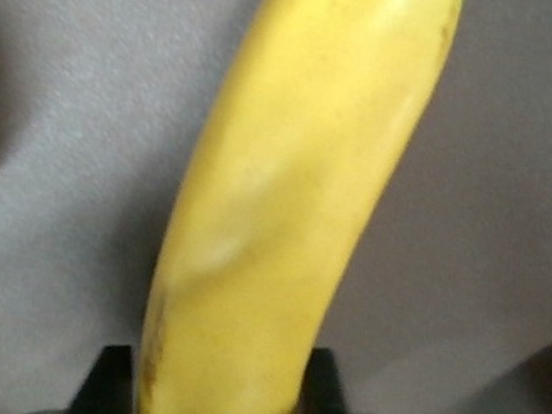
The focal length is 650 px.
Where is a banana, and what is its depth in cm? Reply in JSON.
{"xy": [335, 71], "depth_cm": 11.1}
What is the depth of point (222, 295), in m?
0.121
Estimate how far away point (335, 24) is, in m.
0.110
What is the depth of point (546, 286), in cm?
15.5
